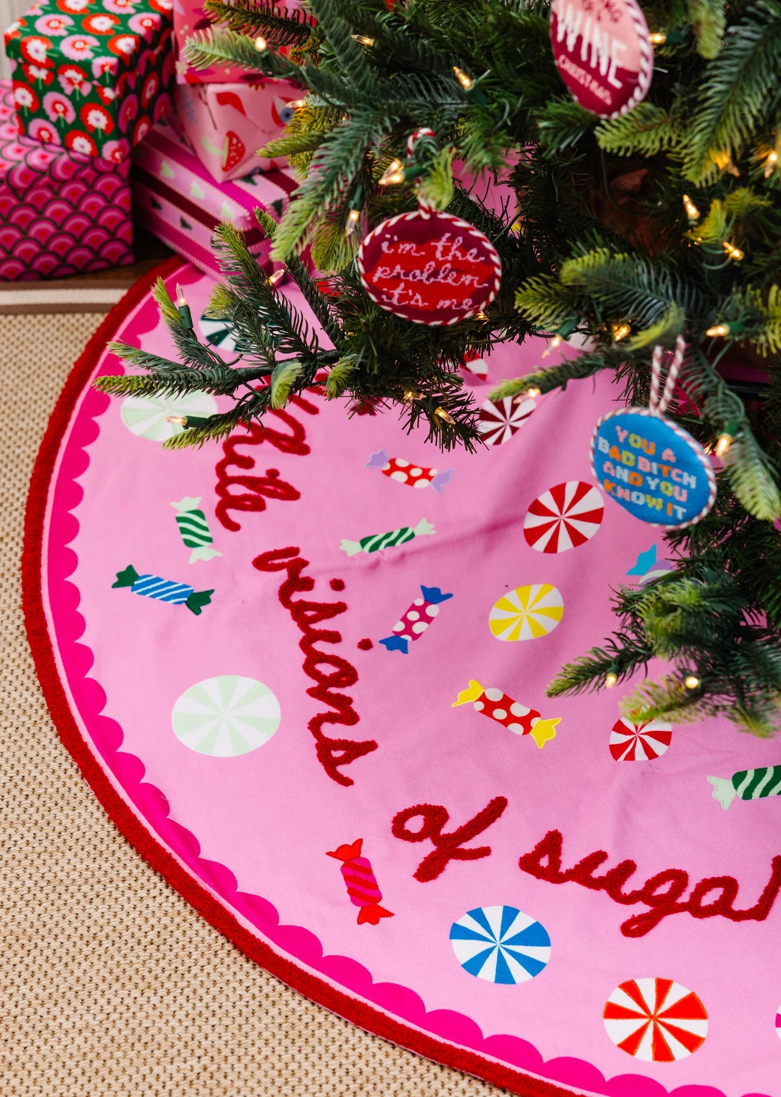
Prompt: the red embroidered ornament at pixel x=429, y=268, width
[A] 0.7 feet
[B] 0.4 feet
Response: B

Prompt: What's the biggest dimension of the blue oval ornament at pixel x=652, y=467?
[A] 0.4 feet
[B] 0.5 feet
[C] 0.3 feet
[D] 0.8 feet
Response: A

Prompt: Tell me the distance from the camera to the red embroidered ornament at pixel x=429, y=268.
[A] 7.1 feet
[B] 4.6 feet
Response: B

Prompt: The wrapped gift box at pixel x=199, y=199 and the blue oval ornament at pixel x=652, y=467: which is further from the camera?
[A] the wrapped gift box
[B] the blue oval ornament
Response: A

